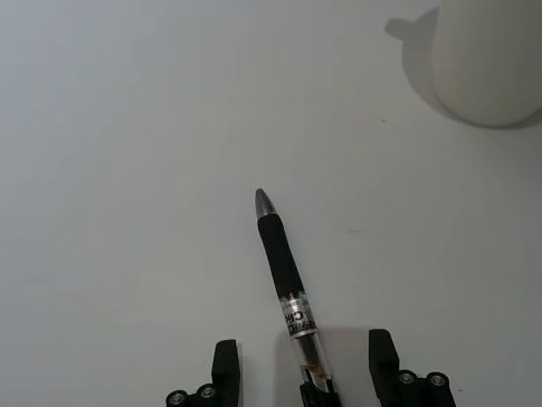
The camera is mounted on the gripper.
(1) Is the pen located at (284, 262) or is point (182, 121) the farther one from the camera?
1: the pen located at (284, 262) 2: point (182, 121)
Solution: 2: point (182, 121)
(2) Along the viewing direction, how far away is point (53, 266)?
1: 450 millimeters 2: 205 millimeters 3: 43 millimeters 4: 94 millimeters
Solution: 2: 205 millimeters
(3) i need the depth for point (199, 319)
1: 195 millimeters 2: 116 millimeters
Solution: 1: 195 millimeters
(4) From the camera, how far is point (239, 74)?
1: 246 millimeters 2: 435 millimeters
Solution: 1: 246 millimeters
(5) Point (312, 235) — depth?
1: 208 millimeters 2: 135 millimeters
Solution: 1: 208 millimeters
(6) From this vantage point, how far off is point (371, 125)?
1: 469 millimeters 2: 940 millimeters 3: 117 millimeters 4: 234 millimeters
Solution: 4: 234 millimeters
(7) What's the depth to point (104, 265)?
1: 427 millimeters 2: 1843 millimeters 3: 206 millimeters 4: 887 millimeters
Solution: 3: 206 millimeters
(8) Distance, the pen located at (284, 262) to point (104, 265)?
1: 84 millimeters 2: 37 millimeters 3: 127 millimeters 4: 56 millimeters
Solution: 1: 84 millimeters
